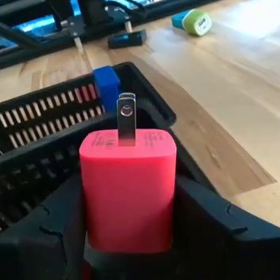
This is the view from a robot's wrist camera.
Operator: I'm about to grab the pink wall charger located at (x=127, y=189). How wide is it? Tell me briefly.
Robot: The pink wall charger located at (x=127, y=189): about 3.0 centimeters.
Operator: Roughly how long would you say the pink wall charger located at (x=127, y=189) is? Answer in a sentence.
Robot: I'd guess 5.4 centimeters.
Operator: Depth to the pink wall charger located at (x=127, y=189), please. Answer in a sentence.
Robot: I'd estimate 8.0 centimeters.
